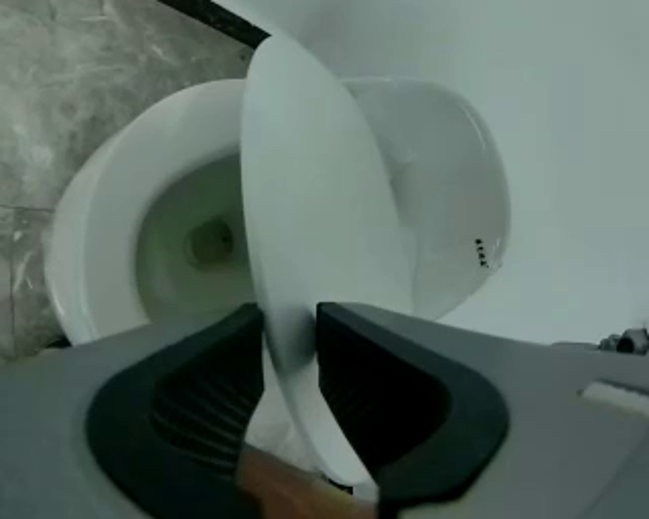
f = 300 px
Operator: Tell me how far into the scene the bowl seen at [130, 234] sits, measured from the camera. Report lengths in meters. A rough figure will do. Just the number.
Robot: 0.19
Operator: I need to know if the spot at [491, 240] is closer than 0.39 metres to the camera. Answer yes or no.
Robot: No.
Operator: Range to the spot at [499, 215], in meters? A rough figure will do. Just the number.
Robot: 0.49
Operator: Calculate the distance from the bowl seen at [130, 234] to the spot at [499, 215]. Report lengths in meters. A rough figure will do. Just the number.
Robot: 0.52
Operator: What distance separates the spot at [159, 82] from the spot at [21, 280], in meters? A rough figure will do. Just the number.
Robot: 0.55
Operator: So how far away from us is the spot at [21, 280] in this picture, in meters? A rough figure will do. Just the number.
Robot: 0.40
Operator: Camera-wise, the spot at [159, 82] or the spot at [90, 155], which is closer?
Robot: spot at [90, 155]
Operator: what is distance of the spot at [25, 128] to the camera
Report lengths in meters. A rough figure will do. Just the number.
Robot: 0.38
